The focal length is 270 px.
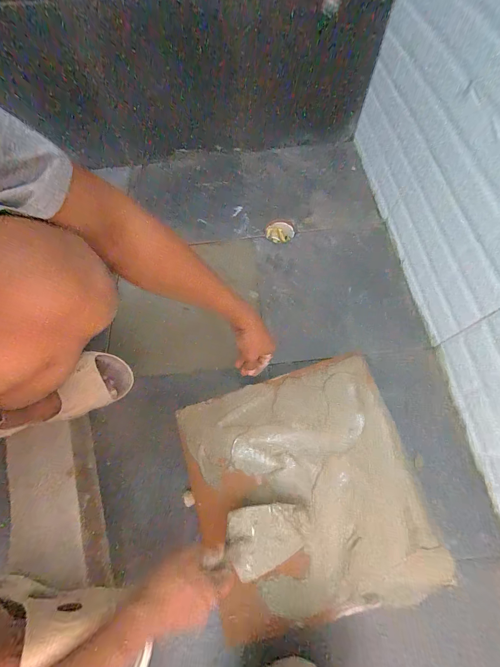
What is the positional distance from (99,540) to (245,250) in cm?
67.5

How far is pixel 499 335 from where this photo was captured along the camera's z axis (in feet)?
1.543

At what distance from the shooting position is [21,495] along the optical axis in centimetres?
43.5

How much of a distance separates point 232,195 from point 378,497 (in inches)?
28.24

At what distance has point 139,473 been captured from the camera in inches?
20.18

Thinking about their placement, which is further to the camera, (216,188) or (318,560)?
(216,188)

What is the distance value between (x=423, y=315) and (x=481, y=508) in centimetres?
39.7

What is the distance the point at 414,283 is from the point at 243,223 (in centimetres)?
48.0

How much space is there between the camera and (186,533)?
0.475m

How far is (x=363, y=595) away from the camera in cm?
42.3

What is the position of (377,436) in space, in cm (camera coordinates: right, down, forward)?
(23.2, 18.6, 49.2)

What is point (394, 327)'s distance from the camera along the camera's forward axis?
68.8 cm

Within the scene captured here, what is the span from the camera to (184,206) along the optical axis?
65.6cm

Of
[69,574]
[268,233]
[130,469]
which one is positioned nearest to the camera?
[69,574]

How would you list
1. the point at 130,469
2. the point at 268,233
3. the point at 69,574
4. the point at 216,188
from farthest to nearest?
the point at 268,233
the point at 216,188
the point at 130,469
the point at 69,574

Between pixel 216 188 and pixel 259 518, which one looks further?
pixel 216 188

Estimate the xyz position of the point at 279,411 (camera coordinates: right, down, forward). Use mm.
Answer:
(57, 149, 517)

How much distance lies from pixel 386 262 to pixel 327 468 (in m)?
0.546

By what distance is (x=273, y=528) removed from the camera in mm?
420

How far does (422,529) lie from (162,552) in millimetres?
423

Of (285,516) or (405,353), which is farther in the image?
(405,353)

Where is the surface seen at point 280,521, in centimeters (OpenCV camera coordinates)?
(4.8, 29.5, 42.5)

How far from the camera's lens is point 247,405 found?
1.714ft
